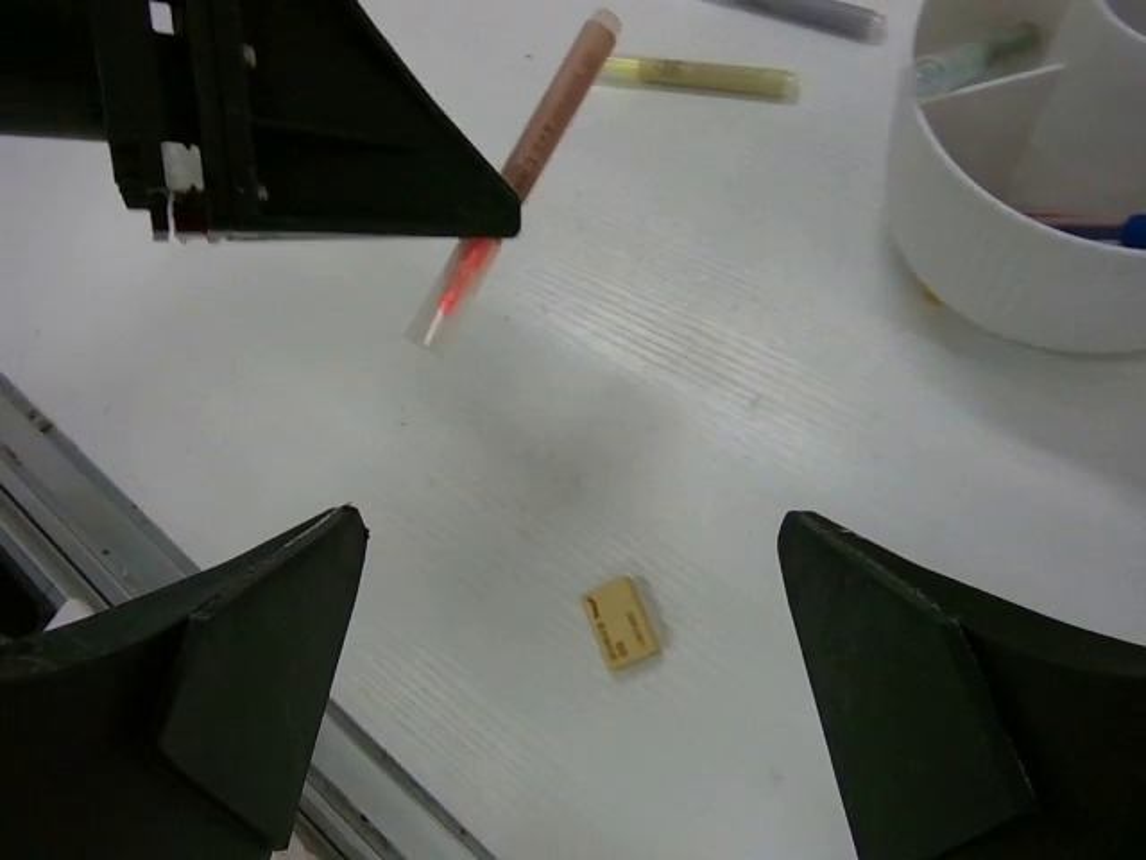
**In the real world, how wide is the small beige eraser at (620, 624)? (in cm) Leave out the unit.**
2.3

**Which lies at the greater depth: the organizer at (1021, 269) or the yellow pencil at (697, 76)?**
yellow pencil

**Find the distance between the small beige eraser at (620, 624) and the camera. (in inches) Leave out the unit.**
11.1

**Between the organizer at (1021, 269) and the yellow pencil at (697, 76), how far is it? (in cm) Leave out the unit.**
20.7

